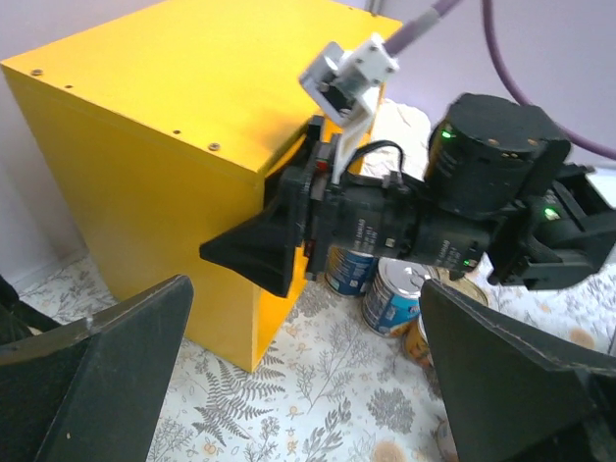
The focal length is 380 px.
Say how far point <27, 425> is from point <423, 393>. Give it in inches. No need to be exact.
21 inches

Give the depth of point <423, 393> relative to the camera. Give it in inches. No need to be exact.
20 inches

What's the distance from my viewpoint to point <289, 271> in inches? No need to be exact.
11 inches

